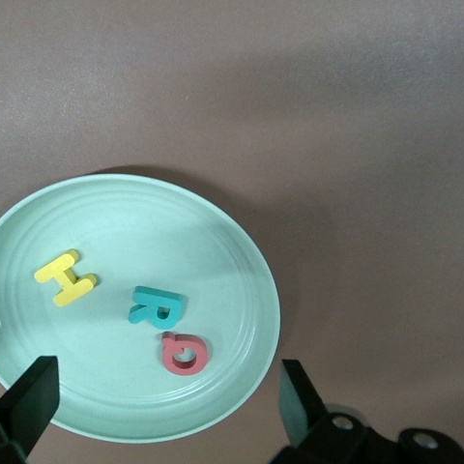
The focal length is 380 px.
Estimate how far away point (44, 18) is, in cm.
20.4
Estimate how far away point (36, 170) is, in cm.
23.4
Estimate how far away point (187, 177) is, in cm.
23.4
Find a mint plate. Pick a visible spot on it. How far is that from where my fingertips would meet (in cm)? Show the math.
Where the fingertips would meet: pixel (169, 377), depth ≈ 16.4 cm
Mint plate: pixel (242, 261), depth ≈ 23.9 cm
Ahead = object depth − fingertip depth = 23.9 − 16.4 = 7.5 cm
Right of the fingertips ≈ 4.1 cm
Down from the fingertips ≈ -4.6 cm
Total distance = √(ahead² + right² + down²) = √(7.5² + 4.1² + (-4.6)²) = 9.7 cm
